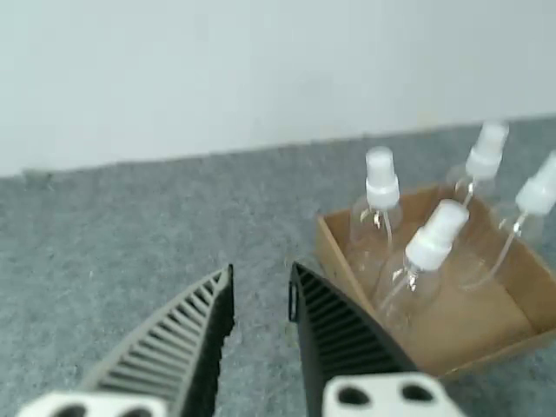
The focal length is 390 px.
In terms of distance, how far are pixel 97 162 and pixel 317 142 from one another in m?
0.28

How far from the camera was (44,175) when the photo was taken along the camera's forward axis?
0.50 meters

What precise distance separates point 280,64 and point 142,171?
212 mm

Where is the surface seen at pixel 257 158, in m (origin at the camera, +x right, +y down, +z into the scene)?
(-0.024, -0.068, 0.505)

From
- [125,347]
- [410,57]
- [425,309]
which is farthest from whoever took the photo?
[410,57]

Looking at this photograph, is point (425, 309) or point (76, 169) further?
point (76, 169)

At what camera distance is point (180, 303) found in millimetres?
105

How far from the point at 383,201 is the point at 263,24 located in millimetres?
235

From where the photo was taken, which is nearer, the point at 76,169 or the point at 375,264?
the point at 375,264

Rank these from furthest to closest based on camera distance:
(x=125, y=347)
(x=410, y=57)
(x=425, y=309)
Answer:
(x=410, y=57)
(x=425, y=309)
(x=125, y=347)

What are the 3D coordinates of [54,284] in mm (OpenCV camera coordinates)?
(-219, 72, 388)

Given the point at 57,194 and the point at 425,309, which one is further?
the point at 57,194

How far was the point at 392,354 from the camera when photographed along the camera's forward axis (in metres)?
0.09

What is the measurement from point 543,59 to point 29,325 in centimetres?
63.5

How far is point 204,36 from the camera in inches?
16.02

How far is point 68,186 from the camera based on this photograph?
480 mm

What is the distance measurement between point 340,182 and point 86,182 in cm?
31.1

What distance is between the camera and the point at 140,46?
407 mm

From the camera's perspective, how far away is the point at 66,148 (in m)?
0.49

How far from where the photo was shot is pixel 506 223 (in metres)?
0.33

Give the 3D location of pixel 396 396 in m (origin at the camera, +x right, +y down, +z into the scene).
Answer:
(0.022, 0.034, 0.072)

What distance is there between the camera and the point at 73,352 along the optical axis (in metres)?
0.34

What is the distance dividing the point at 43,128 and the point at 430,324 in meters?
0.47
